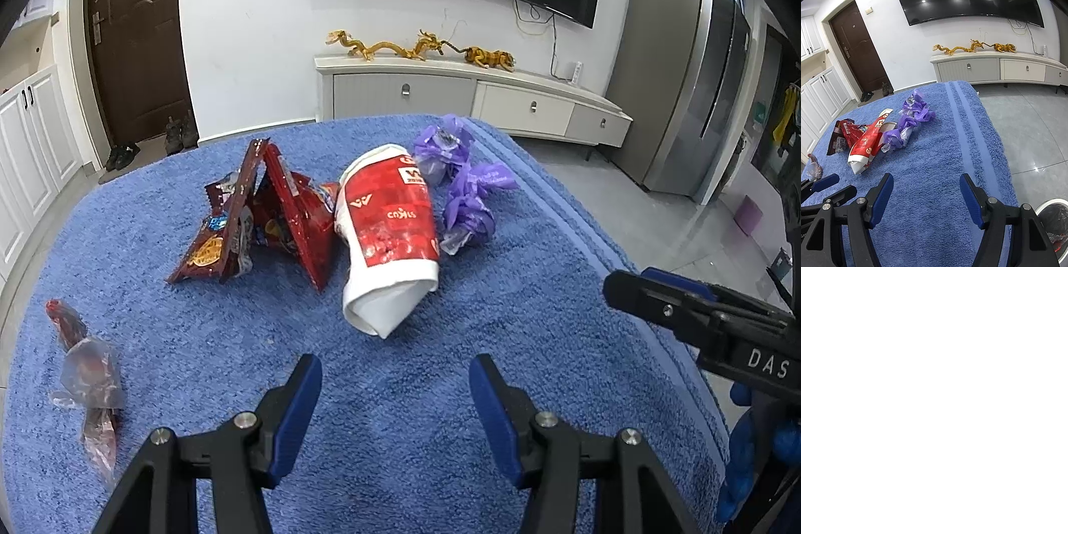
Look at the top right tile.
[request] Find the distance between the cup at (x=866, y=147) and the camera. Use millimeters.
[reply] 184 millimeters.
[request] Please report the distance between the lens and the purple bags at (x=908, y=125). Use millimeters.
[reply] 218 millimeters.
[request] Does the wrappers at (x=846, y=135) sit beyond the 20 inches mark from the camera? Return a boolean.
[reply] False
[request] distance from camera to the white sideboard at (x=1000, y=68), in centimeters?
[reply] 95.8 centimeters.
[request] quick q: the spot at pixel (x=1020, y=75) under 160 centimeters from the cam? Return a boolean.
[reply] True
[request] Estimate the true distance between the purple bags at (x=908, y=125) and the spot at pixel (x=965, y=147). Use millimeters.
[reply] 103 millimeters.
